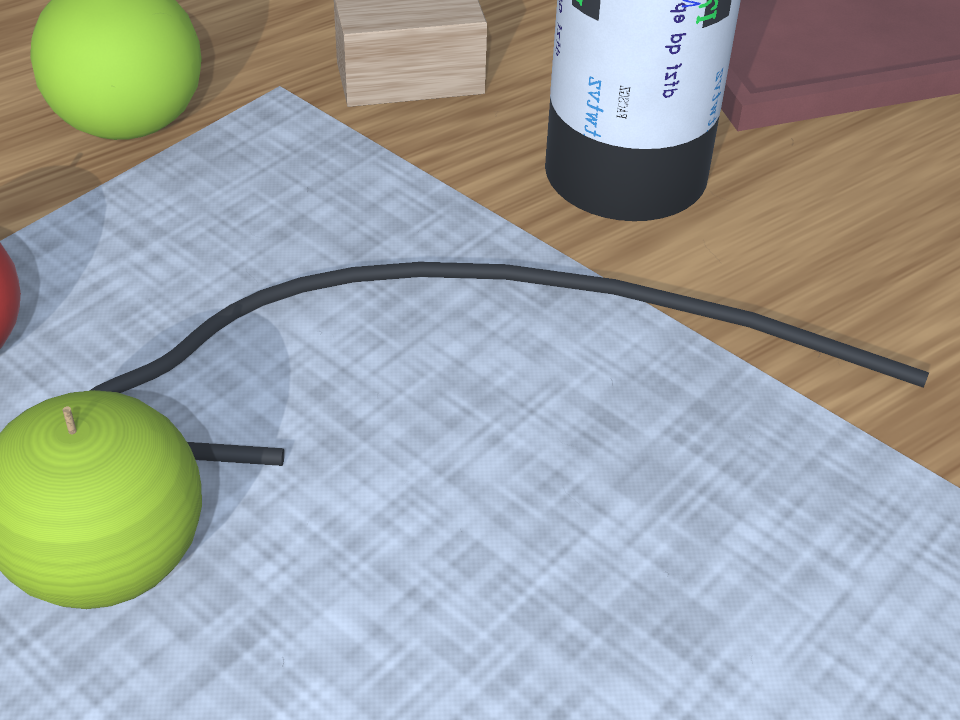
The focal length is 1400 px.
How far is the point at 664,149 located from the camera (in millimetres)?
600

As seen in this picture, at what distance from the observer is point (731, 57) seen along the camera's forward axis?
715mm

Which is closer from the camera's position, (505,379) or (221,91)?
(505,379)

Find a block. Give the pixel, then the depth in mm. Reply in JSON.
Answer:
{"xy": [409, 49], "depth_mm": 664}

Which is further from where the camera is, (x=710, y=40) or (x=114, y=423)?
(x=710, y=40)

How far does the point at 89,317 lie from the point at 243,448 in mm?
104

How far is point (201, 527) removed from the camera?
49.9cm

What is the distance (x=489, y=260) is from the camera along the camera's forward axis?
0.60 m

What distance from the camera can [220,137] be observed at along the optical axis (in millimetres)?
660

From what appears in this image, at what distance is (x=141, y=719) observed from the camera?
0.45m

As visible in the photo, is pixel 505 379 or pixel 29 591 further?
pixel 505 379

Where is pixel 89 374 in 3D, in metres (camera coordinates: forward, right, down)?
(0.550, -0.153, 0.006)

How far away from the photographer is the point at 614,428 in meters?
0.54

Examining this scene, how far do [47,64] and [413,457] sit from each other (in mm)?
251

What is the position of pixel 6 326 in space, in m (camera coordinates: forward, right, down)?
(0.533, -0.180, -0.013)

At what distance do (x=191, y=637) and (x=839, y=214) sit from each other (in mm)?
346

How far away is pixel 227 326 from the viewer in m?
0.57

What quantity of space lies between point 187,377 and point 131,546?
12.4 centimetres
